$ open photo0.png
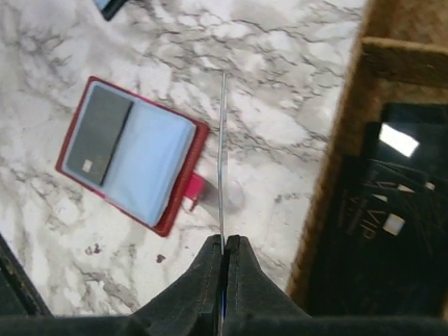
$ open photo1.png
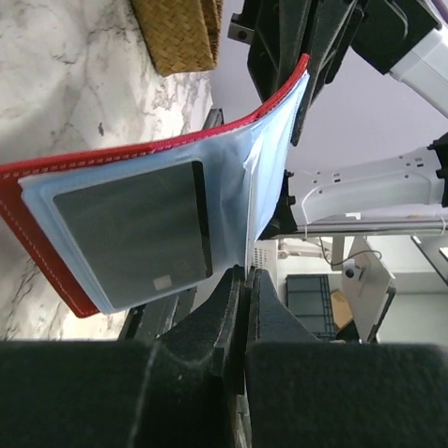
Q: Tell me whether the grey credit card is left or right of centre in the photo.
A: Left
